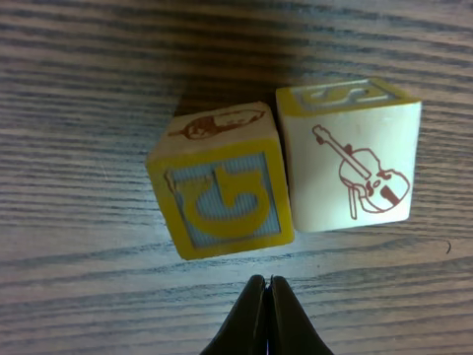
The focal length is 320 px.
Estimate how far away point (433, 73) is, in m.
0.09
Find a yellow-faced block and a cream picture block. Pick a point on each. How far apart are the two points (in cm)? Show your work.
Yellow-faced block: pixel (215, 167), depth ≈ 7.0 cm
Cream picture block: pixel (349, 121), depth ≈ 6.8 cm
Offset in the image plane ≈ 3.0 cm
Depth offset = 7.0 − 6.8 = 0.2 cm
Straight-line distance = √(offset in the image plane² + depth offset²) = √(3.0² + 0.2²) = 3.0 cm
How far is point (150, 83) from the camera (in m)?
0.09
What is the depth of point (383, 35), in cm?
8.8
